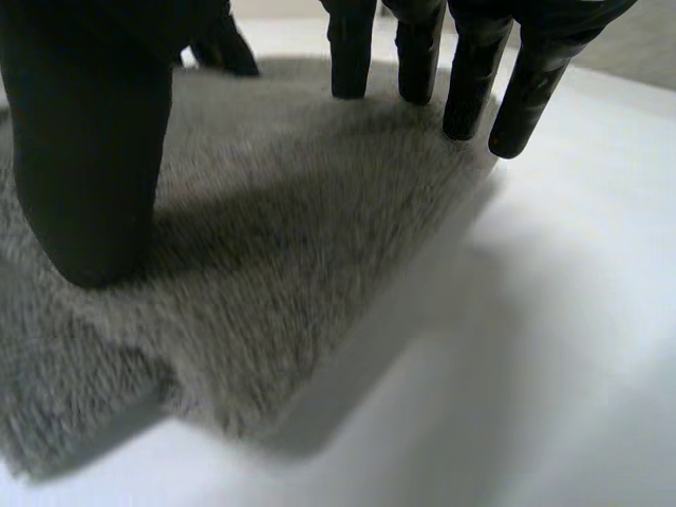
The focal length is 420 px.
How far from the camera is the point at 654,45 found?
53.1 cm

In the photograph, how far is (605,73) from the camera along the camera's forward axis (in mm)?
581

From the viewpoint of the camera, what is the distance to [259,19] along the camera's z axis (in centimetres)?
69.7

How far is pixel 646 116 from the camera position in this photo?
17.71 inches

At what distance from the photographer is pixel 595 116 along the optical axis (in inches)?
17.43

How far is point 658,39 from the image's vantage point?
0.526 m

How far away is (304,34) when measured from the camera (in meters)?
0.622

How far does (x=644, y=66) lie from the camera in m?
0.545
